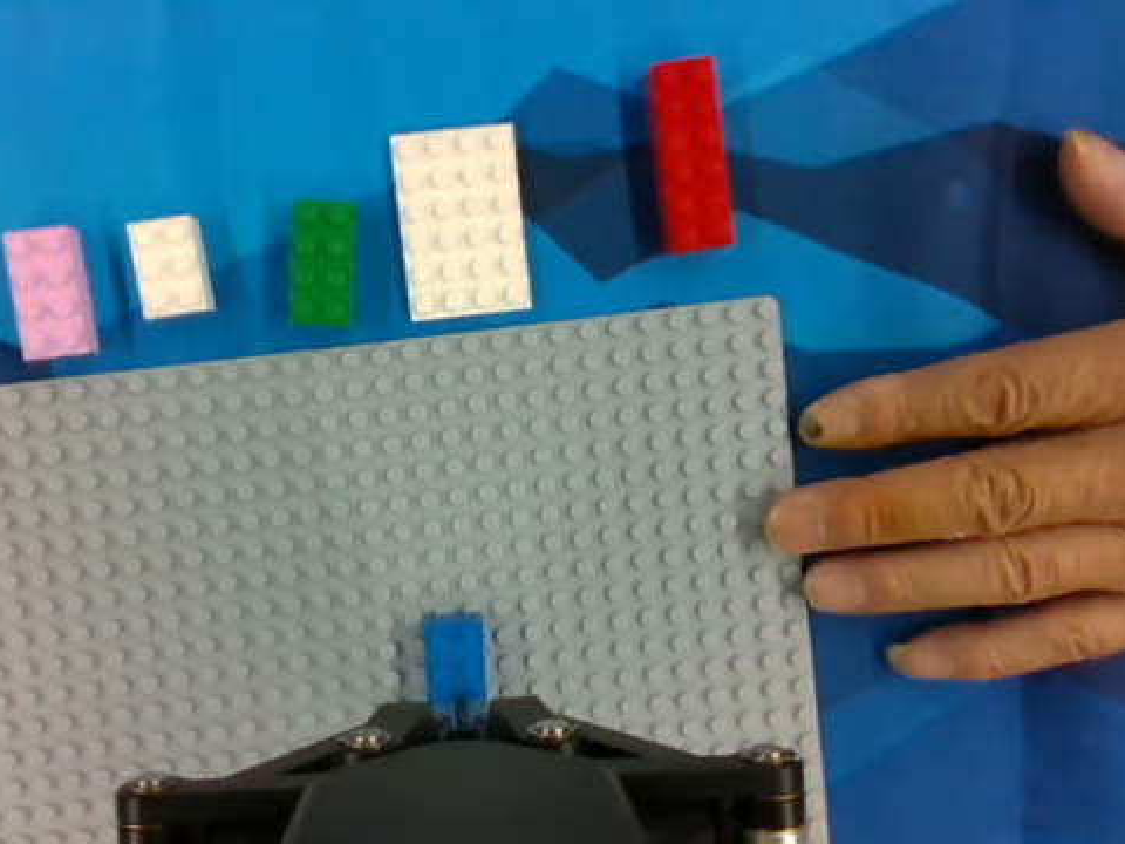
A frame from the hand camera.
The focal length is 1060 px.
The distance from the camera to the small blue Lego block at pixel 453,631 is 27.8 cm.
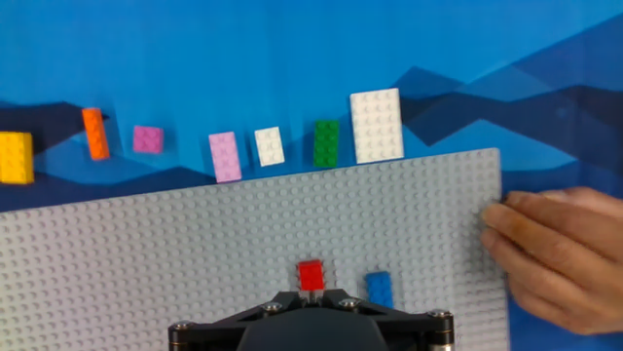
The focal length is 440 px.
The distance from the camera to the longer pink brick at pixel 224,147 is 29.7 cm.
